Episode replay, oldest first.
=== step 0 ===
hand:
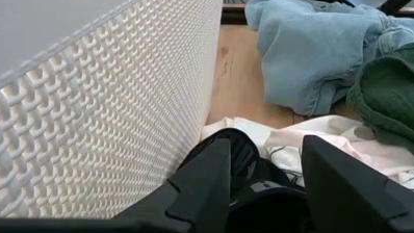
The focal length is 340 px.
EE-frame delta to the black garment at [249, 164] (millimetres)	left by 4, then down by 65, then forward by 97
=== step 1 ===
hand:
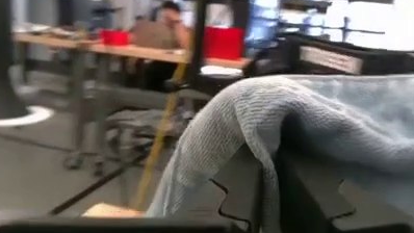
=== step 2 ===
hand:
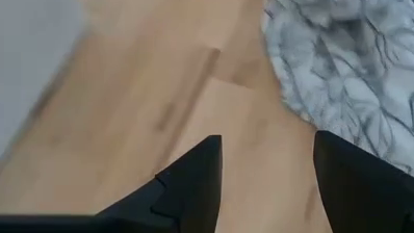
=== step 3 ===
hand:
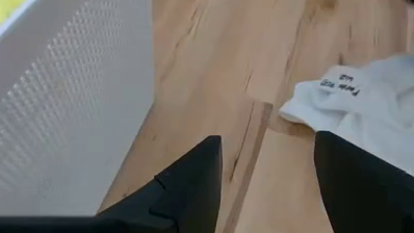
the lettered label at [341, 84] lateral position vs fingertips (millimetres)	right by 94
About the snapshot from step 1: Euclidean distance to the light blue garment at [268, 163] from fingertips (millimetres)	21
